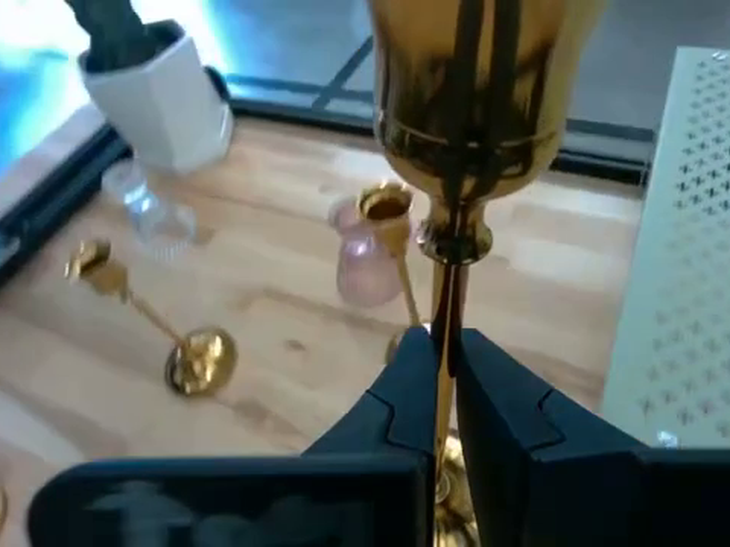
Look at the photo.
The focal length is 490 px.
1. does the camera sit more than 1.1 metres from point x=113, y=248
No.
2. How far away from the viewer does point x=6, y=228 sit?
Approx. 0.610 metres.
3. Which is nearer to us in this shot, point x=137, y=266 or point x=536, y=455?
Point x=536, y=455.
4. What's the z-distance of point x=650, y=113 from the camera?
Approx. 1.713 metres.
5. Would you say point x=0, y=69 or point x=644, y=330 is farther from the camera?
Point x=0, y=69.
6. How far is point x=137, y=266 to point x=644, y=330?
Approx. 0.503 metres.
